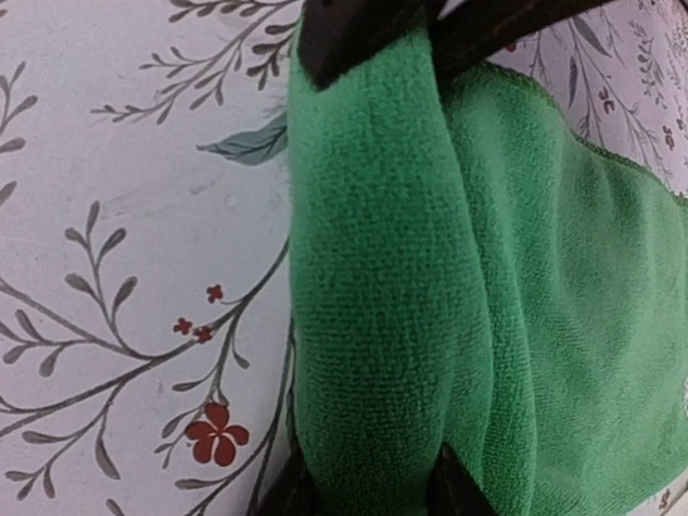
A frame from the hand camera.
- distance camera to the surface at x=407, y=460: 7 cm
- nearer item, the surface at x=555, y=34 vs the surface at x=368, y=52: the surface at x=368, y=52
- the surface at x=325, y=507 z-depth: 7 cm
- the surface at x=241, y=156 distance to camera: 10 cm
